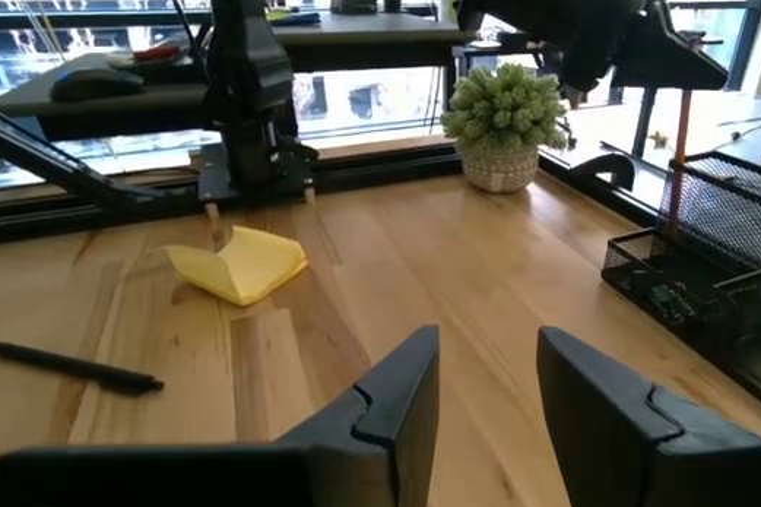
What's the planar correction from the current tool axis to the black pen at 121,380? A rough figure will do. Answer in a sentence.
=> It's 22 centimeters left and 12 centimeters down in the gripper's frame.
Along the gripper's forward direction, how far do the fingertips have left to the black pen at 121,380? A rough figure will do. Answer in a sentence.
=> For the fingertips to be even with the black pen at 121,380, the arm must advance 16 centimeters.
